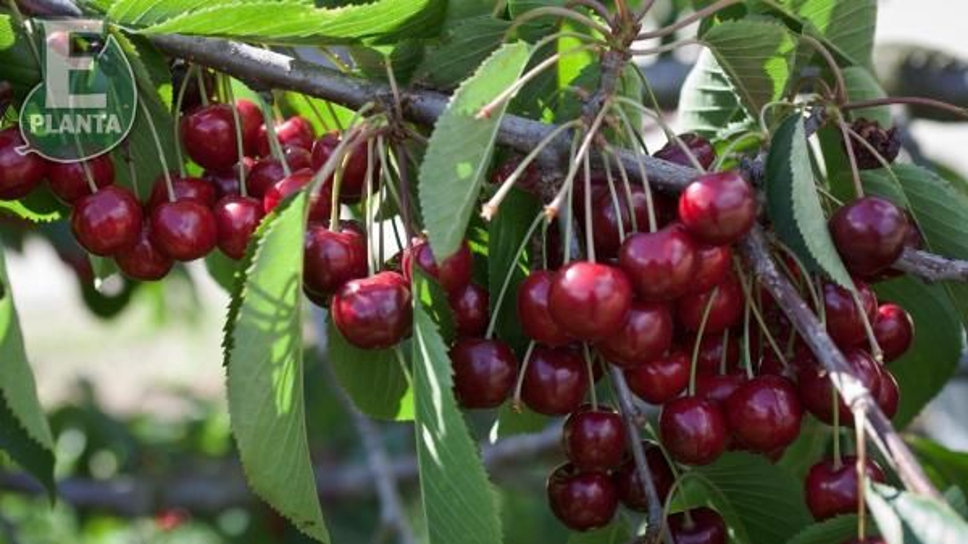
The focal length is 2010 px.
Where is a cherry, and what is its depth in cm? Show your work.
Location: (836, 486)
Endpoints: (807, 506), (875, 462)
Apparent size = sqrt((875 - 807)^2 + (506 - 462)^2) = 81 px
True size ≈ 2.4 cm
Depth = focal length * true size / apparent size = 2010 * 2.4 / 81 = 59.6 cm
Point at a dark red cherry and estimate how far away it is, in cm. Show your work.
Location: (718, 207)
Endpoints: (680, 218), (755, 197)
Apparent size = sqrt((755 - 680)^2 + (218 - 197)^2) = 78 px
True size ≈ 2.3 cm
Depth = focal length * true size / apparent size = 2010 * 2.3 / 78 = 59.3 cm
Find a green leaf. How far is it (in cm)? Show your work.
Location: (465, 149)
Endpoints: (434, 254), (505, 44)
Apparent size = sqrt((505 - 434)^2 + (254 - 44)^2) = 222 px
True size ≈ 6.3 cm
Depth = focal length * true size / apparent size = 2010 * 6.3 / 222 = 57.0 cm
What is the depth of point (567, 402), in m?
0.628
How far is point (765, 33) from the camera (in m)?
0.664
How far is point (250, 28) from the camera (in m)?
0.641
